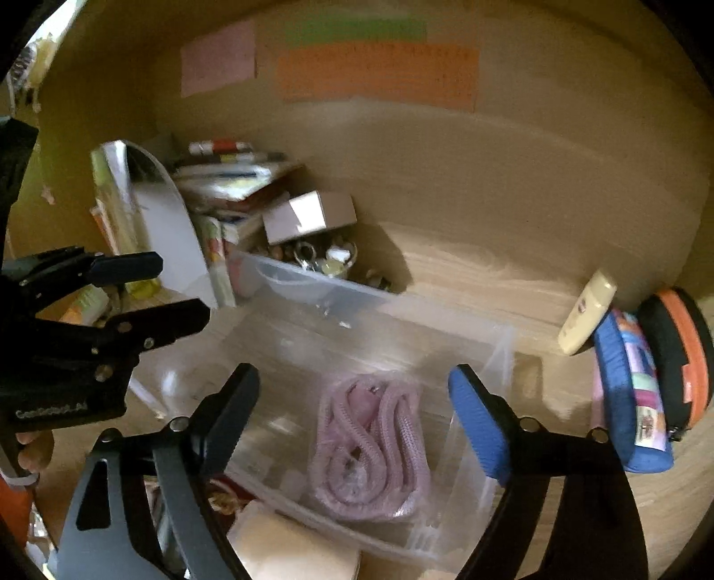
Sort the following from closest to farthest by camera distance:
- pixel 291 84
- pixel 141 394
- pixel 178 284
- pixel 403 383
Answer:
pixel 141 394 → pixel 403 383 → pixel 291 84 → pixel 178 284

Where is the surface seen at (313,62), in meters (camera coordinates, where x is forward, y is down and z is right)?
(0.204, -0.240, -0.040)

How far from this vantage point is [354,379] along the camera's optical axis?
0.663ft

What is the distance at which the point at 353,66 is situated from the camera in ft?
0.649

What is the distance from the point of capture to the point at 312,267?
0.261m

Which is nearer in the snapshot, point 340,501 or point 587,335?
point 340,501

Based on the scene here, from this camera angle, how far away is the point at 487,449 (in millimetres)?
73

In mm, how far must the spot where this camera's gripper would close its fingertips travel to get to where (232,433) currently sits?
66

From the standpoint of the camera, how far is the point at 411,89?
0.646 ft

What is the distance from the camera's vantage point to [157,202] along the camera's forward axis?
0.752 ft

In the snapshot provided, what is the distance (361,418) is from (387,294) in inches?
3.61

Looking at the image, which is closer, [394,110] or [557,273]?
[394,110]

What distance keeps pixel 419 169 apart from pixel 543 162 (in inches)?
4.94

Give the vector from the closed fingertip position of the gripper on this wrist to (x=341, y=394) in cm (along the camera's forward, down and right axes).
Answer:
(6.2, 3.4, -0.9)

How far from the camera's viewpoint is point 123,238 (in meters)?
0.257

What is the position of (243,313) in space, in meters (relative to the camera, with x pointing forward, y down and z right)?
(0.292, 0.018, -0.122)

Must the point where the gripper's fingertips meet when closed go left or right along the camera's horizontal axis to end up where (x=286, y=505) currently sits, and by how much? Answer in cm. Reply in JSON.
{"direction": "left", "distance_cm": 3.0}

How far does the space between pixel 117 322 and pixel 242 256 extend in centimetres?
18.2

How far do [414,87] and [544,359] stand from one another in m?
0.304

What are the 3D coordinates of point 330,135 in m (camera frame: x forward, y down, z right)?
(0.254, -0.169, -0.023)

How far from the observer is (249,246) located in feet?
0.876

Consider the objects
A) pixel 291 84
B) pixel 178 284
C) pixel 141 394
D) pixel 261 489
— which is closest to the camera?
pixel 261 489

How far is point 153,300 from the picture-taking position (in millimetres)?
307

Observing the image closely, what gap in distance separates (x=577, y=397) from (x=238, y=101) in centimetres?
50.9

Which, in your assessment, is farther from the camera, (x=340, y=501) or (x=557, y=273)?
(x=557, y=273)

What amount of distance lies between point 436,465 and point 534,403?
4.65 inches

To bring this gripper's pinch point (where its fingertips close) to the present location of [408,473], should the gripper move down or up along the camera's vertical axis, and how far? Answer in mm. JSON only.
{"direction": "down", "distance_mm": 73}
